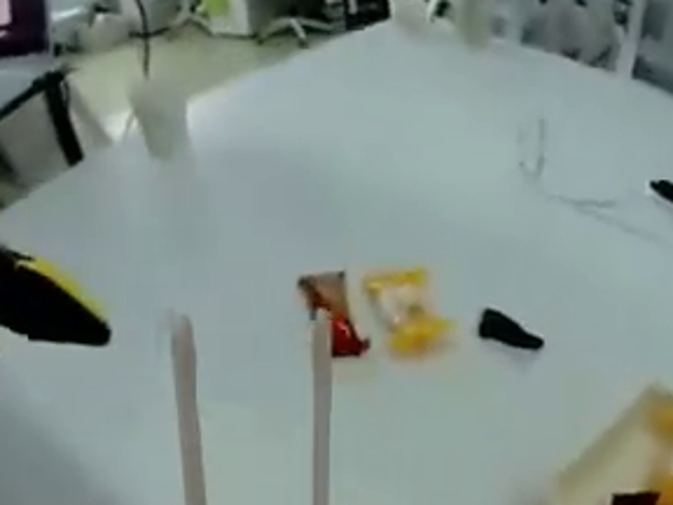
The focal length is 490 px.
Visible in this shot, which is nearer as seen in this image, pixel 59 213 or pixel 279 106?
pixel 59 213

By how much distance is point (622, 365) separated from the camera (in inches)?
12.97

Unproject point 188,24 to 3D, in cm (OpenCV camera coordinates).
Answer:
(-129.4, -216.9, 413.6)

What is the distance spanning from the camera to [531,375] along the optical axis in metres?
0.325

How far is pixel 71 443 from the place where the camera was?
0.905 ft

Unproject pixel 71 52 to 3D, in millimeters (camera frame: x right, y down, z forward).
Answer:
(-2387, -1969, 3907)

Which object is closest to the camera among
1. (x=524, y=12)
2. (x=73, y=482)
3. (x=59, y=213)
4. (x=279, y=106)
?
(x=73, y=482)

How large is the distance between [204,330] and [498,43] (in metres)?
0.933

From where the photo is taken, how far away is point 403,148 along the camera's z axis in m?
0.572

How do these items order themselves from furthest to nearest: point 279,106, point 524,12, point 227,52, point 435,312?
point 227,52
point 524,12
point 279,106
point 435,312

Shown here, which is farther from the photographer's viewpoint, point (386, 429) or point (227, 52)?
point (227, 52)

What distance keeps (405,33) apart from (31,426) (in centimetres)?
99.6

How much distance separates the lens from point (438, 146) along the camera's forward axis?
0.580 m

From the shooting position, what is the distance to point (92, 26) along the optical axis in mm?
3743

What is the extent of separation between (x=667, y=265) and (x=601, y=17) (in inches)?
90.22

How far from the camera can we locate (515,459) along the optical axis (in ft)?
0.904

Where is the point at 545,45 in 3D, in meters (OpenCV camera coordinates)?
(0.952, -0.931, 1.938)

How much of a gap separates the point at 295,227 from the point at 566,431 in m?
0.286

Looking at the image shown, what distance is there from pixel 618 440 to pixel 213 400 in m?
0.270

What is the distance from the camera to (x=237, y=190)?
50.4 centimetres

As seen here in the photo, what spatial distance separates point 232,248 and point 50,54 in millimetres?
443

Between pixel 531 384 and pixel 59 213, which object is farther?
pixel 59 213

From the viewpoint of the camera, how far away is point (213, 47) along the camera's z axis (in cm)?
355.0
